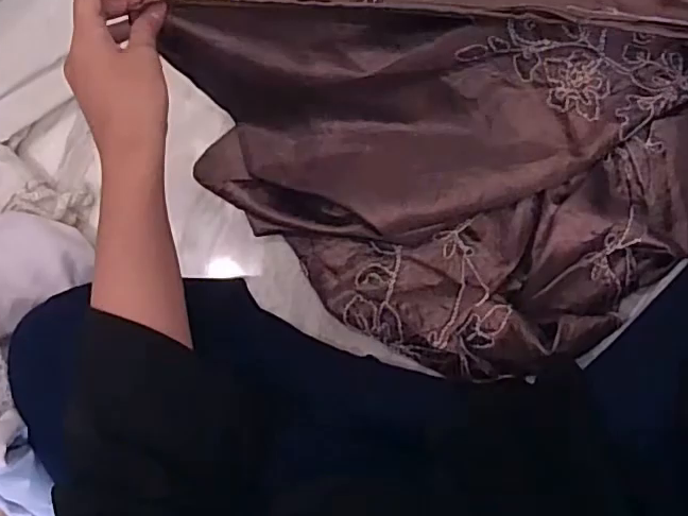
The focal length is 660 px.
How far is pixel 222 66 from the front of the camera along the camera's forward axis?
501 millimetres

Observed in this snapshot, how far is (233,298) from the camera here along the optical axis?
19.26 inches

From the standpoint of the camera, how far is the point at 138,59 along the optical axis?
392 mm

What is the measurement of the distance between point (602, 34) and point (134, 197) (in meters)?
0.404

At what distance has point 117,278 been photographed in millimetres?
391

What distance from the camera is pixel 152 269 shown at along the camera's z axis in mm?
398

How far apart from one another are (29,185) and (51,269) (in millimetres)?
120

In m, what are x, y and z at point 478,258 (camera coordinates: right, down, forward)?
(0.119, 0.001, 0.574)

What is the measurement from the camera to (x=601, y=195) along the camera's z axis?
20.86 inches

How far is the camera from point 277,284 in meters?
0.597

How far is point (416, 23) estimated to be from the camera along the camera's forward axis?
0.494 metres

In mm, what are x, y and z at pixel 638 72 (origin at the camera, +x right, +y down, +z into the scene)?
(270, -167, 539)

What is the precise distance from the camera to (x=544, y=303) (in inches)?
21.62

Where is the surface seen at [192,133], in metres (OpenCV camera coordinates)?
(-0.146, -0.119, 0.611)
